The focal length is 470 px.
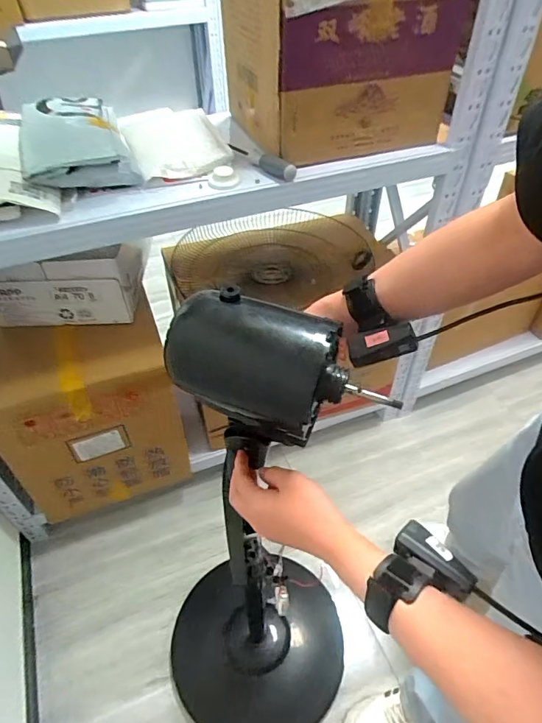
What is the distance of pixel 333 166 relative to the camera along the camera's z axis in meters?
0.892

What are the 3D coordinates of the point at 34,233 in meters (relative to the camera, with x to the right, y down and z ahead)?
(-0.406, -0.221, 0.812)

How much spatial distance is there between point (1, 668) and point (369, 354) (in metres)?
1.214

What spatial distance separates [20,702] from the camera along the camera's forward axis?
3.619ft

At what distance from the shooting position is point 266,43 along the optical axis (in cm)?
95.6

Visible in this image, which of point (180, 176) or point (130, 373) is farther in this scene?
point (130, 373)

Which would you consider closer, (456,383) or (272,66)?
(272,66)

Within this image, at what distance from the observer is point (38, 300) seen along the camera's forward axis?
1.075m

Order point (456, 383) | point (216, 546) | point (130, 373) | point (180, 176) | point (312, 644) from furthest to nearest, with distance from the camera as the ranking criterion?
point (456, 383), point (216, 546), point (312, 644), point (130, 373), point (180, 176)

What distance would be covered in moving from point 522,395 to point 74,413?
1.491 metres

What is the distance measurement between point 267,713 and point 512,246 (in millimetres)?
1117

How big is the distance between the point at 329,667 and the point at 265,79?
1355mm

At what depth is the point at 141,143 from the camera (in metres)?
1.195

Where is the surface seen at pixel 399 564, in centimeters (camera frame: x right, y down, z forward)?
(10.1, 15.9, 37.0)

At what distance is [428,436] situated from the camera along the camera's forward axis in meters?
1.580

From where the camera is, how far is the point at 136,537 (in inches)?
54.86

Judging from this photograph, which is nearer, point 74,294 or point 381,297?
point 381,297

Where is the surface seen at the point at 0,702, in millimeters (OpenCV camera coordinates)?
(-620, 782, 1081)

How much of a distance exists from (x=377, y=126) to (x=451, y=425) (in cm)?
104.6

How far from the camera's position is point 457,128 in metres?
0.925

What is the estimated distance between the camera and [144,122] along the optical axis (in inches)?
46.70

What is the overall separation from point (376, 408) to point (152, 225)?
995mm

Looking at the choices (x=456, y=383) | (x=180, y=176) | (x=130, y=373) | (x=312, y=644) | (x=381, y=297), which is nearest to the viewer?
(x=381, y=297)
